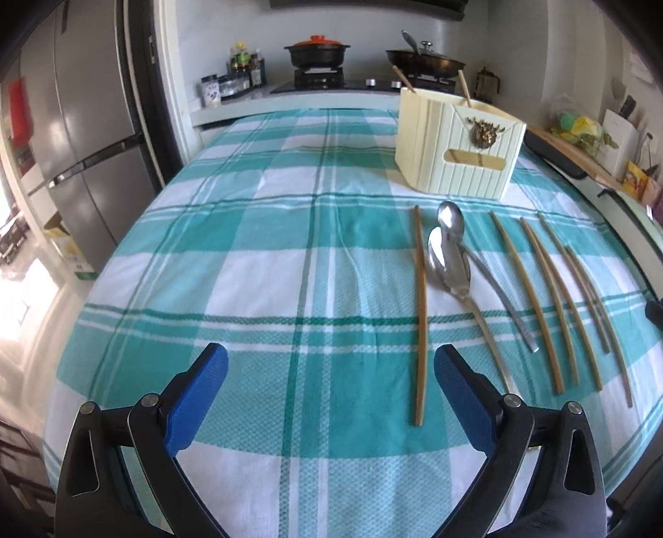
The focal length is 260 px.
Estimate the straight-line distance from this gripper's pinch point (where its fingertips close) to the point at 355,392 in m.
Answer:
0.045

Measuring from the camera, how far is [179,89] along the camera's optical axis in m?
0.510

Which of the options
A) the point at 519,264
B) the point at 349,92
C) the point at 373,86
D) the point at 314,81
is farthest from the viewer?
the point at 314,81

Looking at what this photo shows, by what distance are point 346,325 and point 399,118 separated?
1.027ft

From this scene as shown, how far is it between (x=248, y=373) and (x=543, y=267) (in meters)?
0.307

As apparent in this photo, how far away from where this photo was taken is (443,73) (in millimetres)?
655

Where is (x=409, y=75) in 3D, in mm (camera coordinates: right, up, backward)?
(315, 782, -747)

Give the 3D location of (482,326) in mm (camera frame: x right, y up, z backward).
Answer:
(119, -41, -171)

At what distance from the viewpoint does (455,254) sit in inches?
7.88

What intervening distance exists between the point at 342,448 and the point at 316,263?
0.150m

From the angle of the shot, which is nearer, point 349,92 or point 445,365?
point 445,365

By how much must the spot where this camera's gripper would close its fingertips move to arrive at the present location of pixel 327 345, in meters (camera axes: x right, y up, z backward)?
(-0.001, -0.014, -0.041)

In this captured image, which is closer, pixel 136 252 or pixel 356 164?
pixel 136 252

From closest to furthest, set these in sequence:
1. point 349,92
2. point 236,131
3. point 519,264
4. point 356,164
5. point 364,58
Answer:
point 519,264, point 356,164, point 236,131, point 349,92, point 364,58

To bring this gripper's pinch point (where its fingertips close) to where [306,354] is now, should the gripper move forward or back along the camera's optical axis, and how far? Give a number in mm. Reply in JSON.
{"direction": "forward", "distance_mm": 36}

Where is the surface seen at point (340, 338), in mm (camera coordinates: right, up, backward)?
(8, -45, -174)

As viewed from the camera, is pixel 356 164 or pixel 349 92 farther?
pixel 349 92

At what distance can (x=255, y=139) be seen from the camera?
476 mm

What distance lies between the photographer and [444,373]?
97 mm

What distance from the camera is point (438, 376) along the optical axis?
0.103 meters

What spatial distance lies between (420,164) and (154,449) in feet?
1.115

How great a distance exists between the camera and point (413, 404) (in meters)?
0.138

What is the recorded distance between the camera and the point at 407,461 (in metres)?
0.113

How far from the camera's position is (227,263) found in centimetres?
22.6

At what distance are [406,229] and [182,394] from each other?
0.242 meters

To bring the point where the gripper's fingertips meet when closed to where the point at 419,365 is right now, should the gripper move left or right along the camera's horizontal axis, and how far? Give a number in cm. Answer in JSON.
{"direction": "right", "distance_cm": 6.0}

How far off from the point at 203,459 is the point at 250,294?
0.133 m
